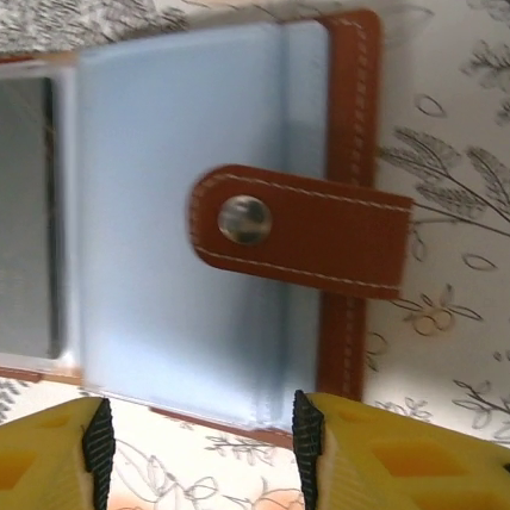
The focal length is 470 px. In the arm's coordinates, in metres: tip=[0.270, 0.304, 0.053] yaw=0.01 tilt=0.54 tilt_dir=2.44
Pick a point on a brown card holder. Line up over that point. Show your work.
Brown card holder: pixel (335, 240)
Spot straight below the gripper: (247, 368)
Gap right in the picture ≈ 0.022 m
Gap up in the picture ≈ 0.034 m
Picture right, in the arm's axes = (cos(yaw), sin(yaw)) = (cos(0.01), sin(0.01)) = (1.000, 0.010)
Picture up, in the arm's axes = (-sin(yaw), cos(yaw)) = (-0.010, 1.000)
Move = gap right * picture right + gap up * picture up = 0.022 * (1.000, 0.010) + 0.034 * (-0.010, 1.000) = (0.022, 0.034) m
Target = tip + move = (0.270, 0.304) + (0.022, 0.034) = (0.292, 0.338) m
Length of the move = sqrt(0.022^2 + 0.034^2) = 0.040 m
Lined up to begin with (within 0.02 m)? 0.040 >= 0.02, so no
